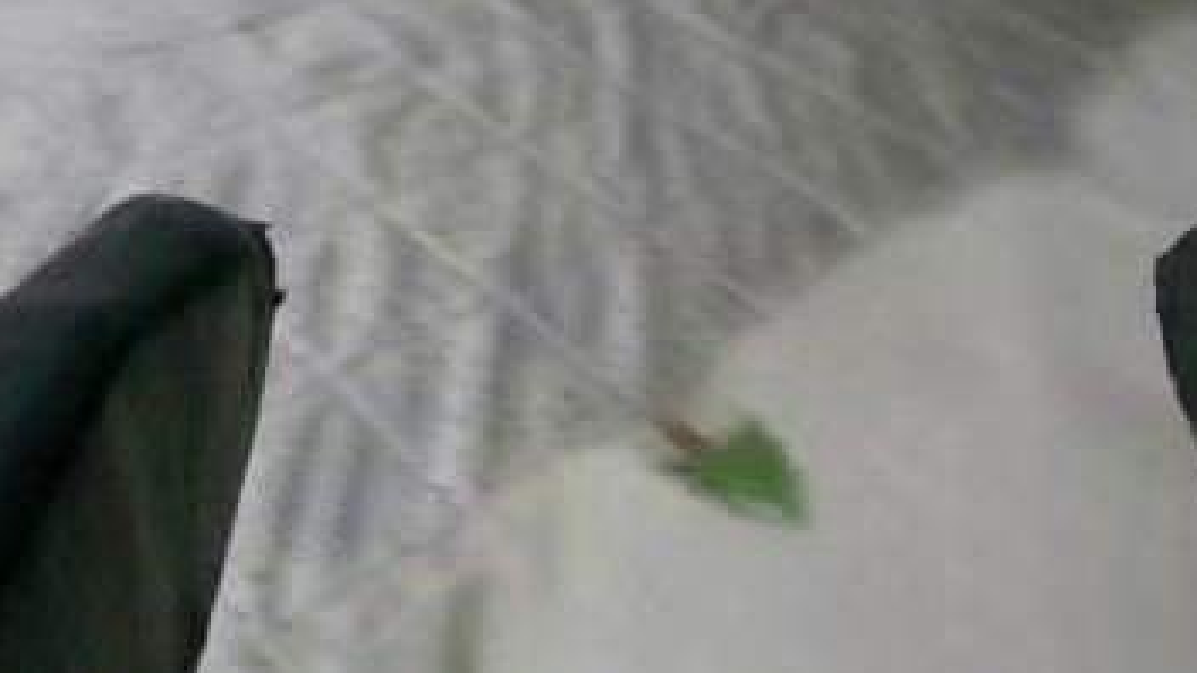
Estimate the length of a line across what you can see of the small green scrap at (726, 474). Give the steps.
True span ≈ 3.5 cm
Endpoints: (677, 477), (795, 471)
Span in the image = √((795 - 677)² + (477 - 471)²) = 118 px
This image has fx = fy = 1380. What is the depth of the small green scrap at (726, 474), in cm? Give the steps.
Distance from the camera = focal length · true span / span in the image = 1380 · 3.5 / 118 = 40.9 cm
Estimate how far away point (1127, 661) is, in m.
0.357
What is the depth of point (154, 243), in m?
0.087
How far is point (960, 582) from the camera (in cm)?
37.5
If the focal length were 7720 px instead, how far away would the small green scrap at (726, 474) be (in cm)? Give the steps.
Distance from the camera = focal length · true span / span in the image = 7720 · 3.5 / 118 = 229.0 cm
